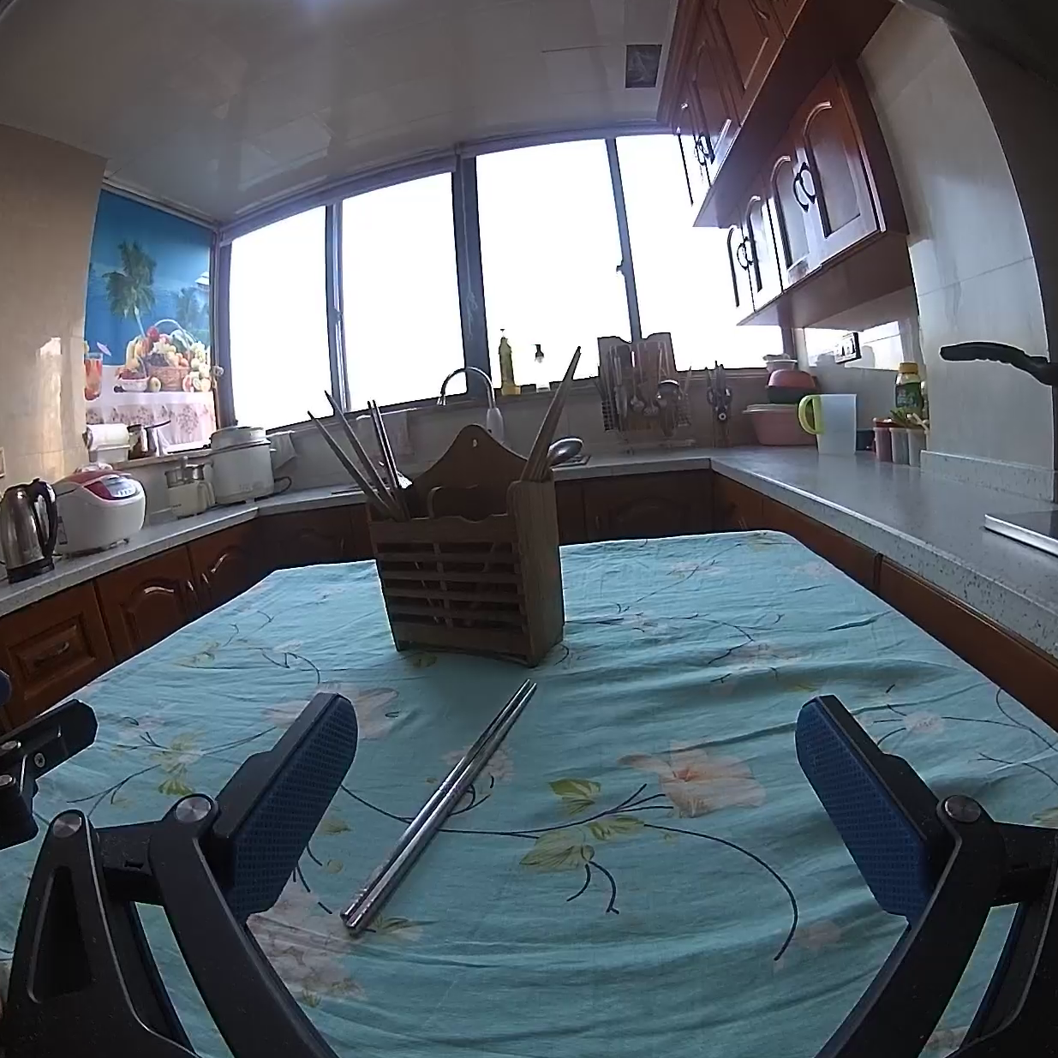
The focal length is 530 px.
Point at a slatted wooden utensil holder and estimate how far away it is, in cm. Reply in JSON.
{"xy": [469, 571], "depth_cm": 39.9}
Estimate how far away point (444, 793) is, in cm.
24.4
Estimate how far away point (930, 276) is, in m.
0.68
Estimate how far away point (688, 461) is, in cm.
139.8
